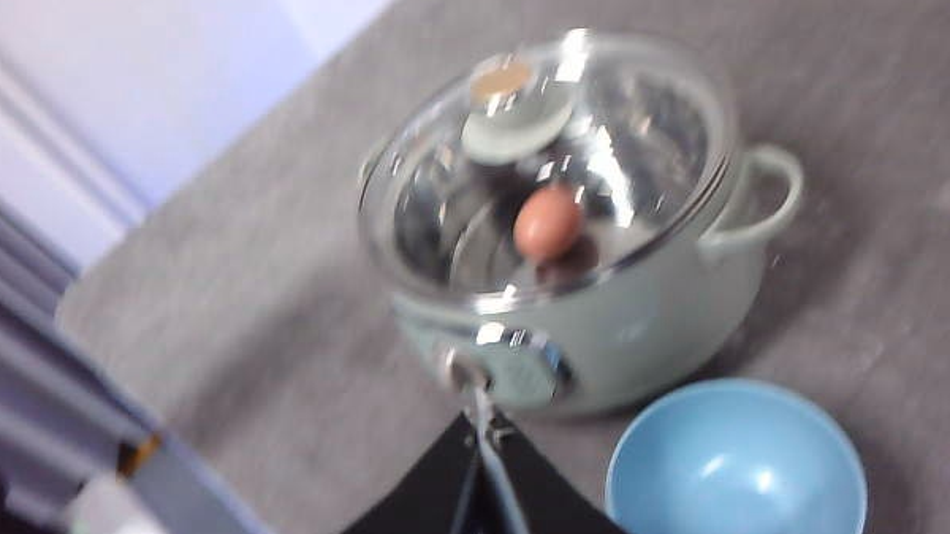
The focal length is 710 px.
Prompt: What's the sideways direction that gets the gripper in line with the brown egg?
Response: right

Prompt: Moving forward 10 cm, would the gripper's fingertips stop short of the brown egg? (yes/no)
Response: yes

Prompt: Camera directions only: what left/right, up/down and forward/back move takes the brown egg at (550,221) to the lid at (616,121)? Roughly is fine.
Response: 5 cm right; 7 cm up; 2 cm forward

